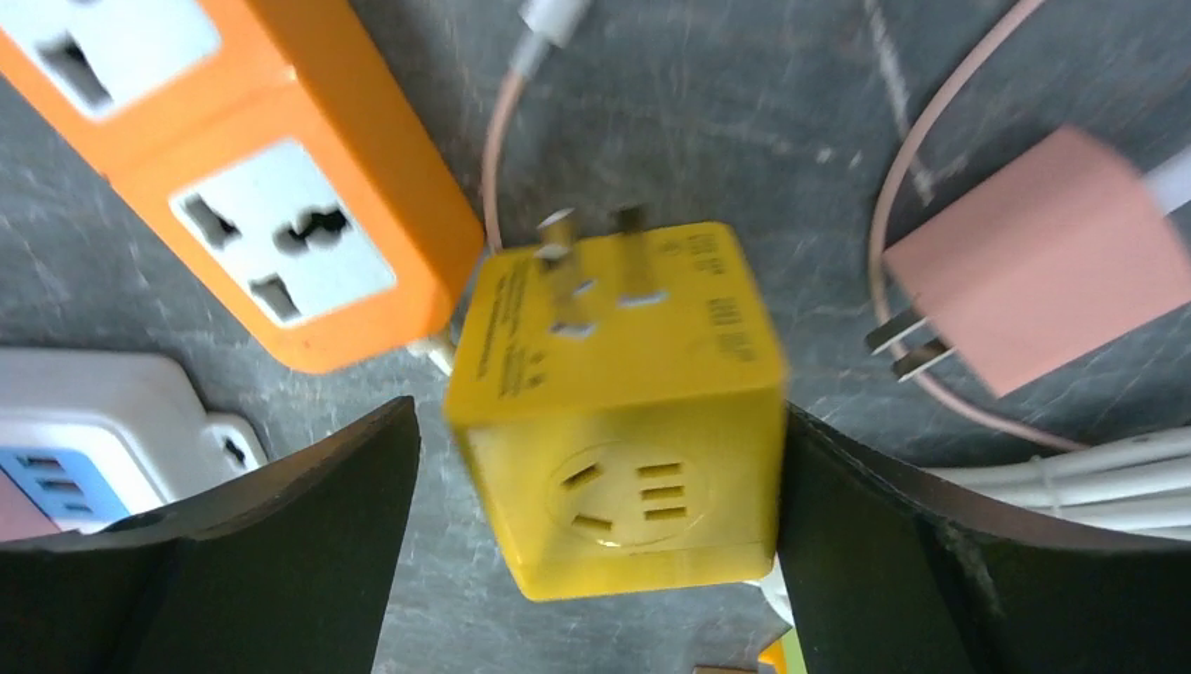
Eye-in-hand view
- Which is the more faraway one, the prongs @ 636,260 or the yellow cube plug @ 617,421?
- the prongs
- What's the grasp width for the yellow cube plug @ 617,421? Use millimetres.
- 57 mm
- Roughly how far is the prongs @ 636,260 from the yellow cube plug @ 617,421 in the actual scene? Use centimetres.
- 4.4 cm
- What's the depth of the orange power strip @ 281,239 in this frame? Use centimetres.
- 12.0 cm
